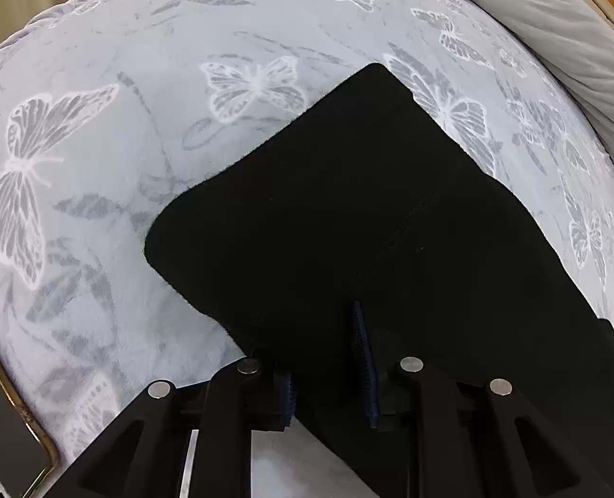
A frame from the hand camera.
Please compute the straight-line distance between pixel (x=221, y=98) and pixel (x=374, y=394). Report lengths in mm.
About 162 millimetres, straight-line.
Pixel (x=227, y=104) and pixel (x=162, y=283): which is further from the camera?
That's pixel (x=227, y=104).
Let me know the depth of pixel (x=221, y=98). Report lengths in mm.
149 millimetres, roughly.
